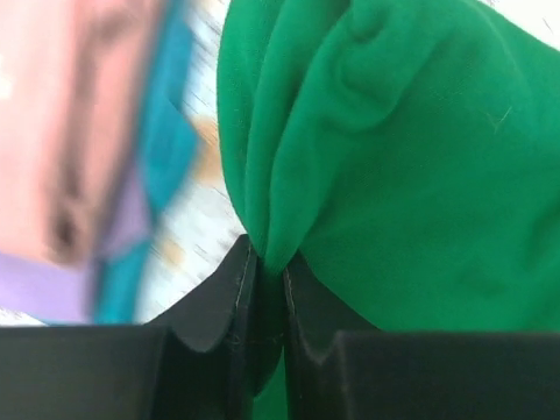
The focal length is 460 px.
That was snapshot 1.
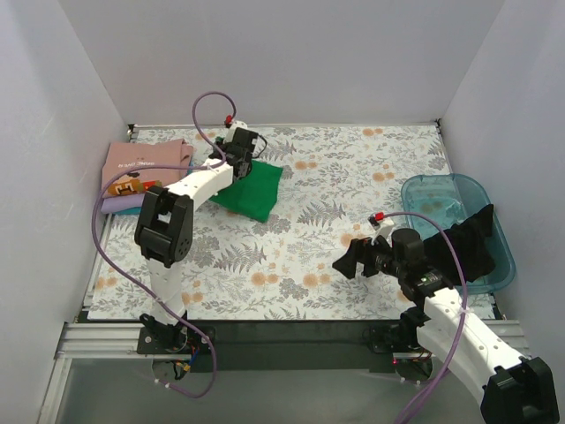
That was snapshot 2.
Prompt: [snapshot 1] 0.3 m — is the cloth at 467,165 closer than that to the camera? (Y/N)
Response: Y

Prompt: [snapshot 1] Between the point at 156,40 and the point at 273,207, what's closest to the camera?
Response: the point at 273,207

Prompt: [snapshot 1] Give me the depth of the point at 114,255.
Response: roughly 0.268 m

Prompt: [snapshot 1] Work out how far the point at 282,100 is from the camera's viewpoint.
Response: roughly 0.129 m

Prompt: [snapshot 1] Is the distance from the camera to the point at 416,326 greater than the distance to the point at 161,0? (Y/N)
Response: N

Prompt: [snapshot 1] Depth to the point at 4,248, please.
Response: roughly 0.243 m

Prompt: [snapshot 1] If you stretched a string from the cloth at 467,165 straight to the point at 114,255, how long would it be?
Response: roughly 0.200 m

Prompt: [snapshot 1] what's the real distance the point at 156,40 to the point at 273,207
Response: roughly 0.164 m

